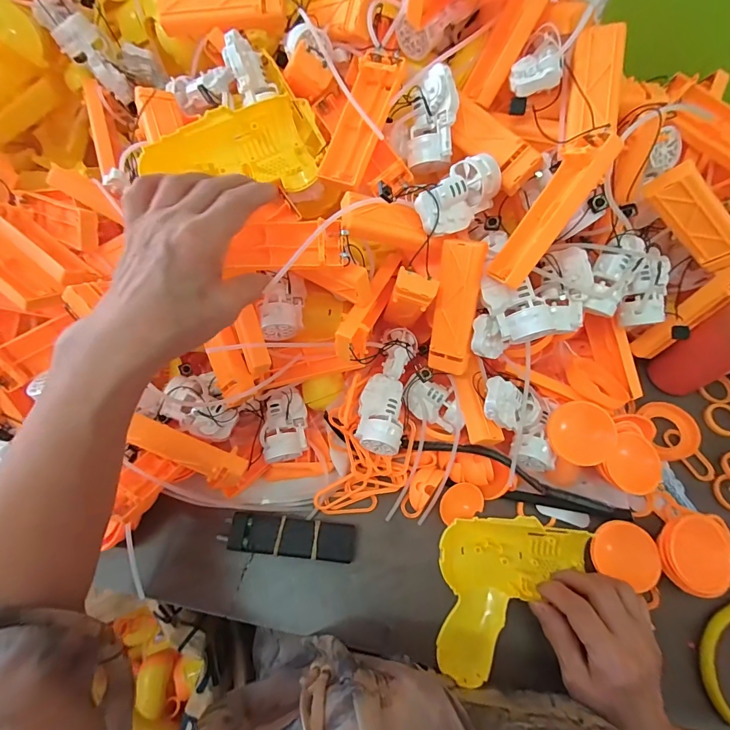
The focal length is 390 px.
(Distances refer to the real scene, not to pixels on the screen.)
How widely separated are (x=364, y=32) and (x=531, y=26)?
0.128 meters

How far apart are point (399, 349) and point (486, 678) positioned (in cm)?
27.0

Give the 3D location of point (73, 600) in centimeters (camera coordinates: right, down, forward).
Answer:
(-19.0, 15.3, 25.2)

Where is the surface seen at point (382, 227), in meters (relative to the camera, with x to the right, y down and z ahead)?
(0.013, -0.104, 0.292)

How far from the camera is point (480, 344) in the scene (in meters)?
0.319

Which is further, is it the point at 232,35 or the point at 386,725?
the point at 232,35

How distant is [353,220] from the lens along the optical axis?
0.281 metres

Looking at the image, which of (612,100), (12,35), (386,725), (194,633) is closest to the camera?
(386,725)

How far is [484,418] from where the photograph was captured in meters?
0.339

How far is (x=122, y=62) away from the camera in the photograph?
0.399 meters

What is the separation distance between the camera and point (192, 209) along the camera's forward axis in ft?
0.728

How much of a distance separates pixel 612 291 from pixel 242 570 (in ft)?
1.304

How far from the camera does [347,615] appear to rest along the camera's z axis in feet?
1.096

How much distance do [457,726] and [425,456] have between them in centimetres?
19.8

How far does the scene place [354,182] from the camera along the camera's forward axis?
0.299 metres

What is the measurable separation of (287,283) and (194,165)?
0.370ft

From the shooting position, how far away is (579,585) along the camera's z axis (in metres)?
0.307

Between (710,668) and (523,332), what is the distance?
31.0 cm

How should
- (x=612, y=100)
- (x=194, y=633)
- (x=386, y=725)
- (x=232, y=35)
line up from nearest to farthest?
(x=386, y=725) → (x=612, y=100) → (x=232, y=35) → (x=194, y=633)

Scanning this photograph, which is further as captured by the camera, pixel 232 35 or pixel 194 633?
pixel 194 633

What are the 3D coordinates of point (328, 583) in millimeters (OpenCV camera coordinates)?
(-33, 194, 344)

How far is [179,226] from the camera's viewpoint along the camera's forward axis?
0.691 feet

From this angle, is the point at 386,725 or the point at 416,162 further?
the point at 416,162
